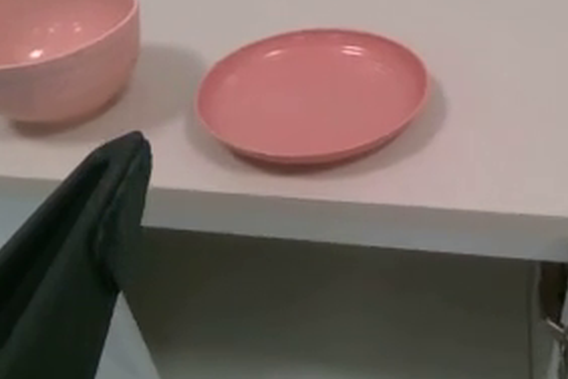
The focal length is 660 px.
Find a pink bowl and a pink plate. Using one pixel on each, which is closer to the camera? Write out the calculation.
Pink bowl: at (55, 81), depth ≈ 44.5 cm
Pink plate: at (315, 91), depth ≈ 51.2 cm
Comparison: 44.5 < 51.2
Answer: pink bowl
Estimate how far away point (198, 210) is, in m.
0.441
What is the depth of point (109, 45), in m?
0.463
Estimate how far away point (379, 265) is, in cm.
83.5
